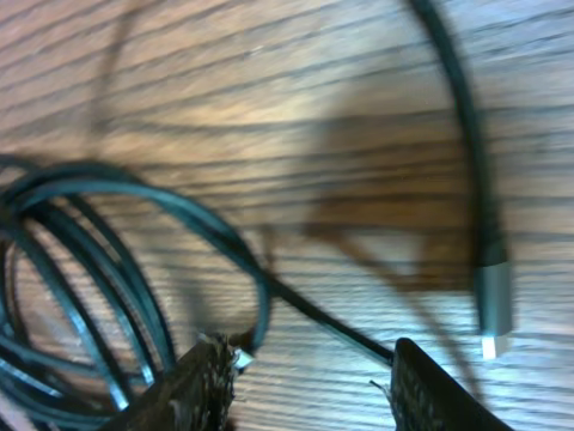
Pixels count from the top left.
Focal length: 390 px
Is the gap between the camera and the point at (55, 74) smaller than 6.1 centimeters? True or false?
false
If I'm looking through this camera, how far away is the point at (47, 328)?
17 centimeters
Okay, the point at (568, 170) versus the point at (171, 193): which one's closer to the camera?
the point at (568, 170)
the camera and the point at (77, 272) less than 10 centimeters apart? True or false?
false
